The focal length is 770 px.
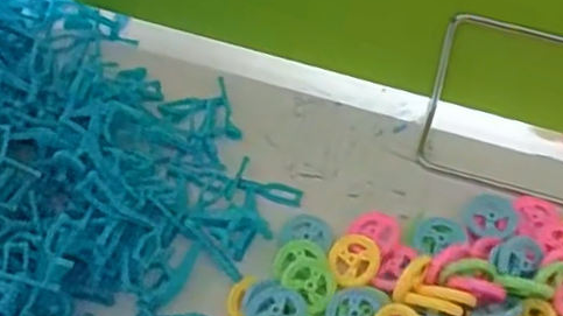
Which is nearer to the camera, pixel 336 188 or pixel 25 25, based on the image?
pixel 336 188

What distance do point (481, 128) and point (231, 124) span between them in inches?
6.24

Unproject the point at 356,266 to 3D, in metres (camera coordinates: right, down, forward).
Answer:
(0.040, 0.058, 0.417)

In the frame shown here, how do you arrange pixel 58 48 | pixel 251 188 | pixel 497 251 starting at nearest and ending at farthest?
pixel 497 251, pixel 251 188, pixel 58 48

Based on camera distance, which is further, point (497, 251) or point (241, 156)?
point (241, 156)

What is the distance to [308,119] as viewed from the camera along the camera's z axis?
49.0cm

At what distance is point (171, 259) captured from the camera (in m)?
0.416

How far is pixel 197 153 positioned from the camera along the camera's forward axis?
18.25 inches

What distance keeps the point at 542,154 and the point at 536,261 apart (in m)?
0.091

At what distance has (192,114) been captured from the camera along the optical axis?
47.5cm

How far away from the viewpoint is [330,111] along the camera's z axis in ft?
1.622

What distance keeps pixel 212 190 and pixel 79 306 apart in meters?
0.096

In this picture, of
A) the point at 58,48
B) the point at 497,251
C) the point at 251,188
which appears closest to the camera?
the point at 497,251

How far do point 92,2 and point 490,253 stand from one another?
0.994ft

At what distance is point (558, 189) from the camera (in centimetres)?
45.7

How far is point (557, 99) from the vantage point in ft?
1.609

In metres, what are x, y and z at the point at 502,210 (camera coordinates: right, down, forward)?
(0.129, 0.030, 0.443)

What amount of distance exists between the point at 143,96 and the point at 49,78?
60 mm

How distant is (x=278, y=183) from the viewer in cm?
45.6

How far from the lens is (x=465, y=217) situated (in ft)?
1.443

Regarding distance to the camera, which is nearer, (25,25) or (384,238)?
(384,238)

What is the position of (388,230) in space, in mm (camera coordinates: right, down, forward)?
(60, 40, 430)
